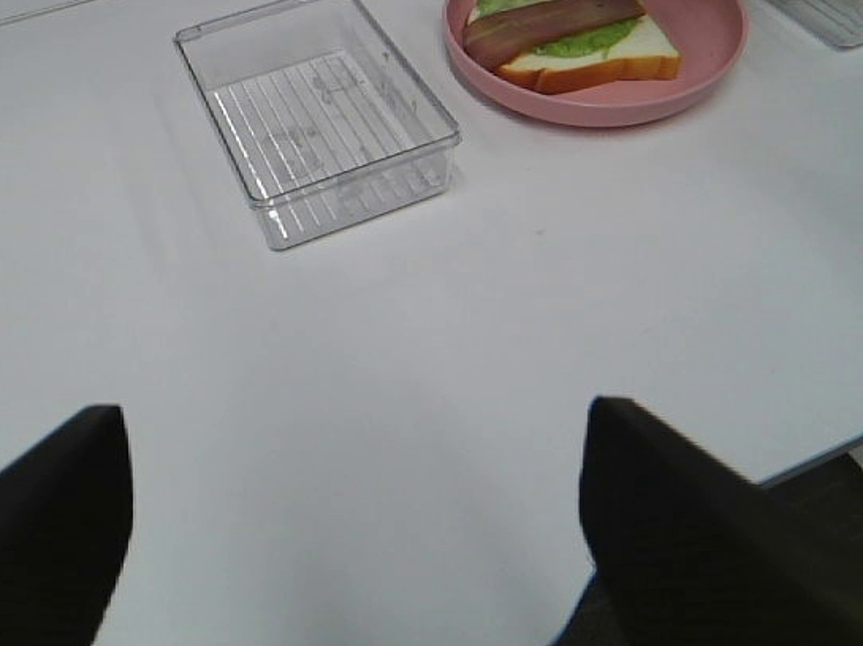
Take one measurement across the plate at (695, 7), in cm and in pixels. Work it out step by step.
True span ≈ 20.4 cm
Edge pixels: (444, 31), (746, 31)
Apparent span = 746 − 444 = 302 px
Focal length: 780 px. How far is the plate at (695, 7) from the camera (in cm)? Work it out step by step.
Depth = focal length × true span / apparent span = 780 × 20.4 / 302 = 52.7 cm
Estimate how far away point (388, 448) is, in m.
0.39
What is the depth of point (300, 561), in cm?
35.4
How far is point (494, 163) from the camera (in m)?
0.51
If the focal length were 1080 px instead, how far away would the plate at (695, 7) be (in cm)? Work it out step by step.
Depth = focal length × true span / apparent span = 1080 × 20.4 / 302 = 73.0 cm
